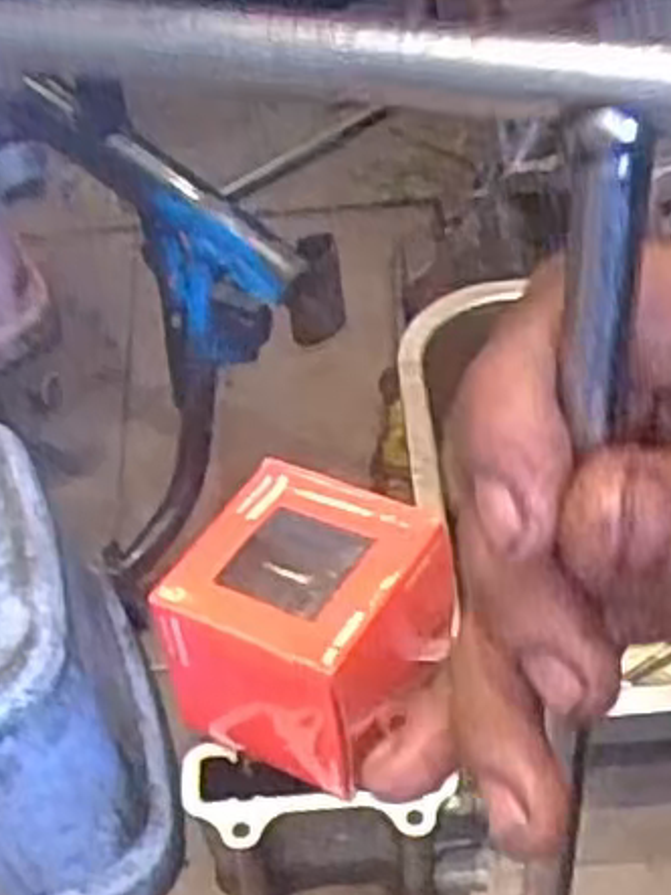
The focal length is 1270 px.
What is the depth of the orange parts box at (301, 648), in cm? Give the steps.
Endpoints: (358, 486), (237, 752)
True size ≈ 10.6 cm
Size in pixels = √((358 − 237)² + (752 − 486)²) = 292 px
Distance from the camera = focal length × true size ÷ size in pixels = 1270 × 10.6 ÷ 292 = 46.1 cm
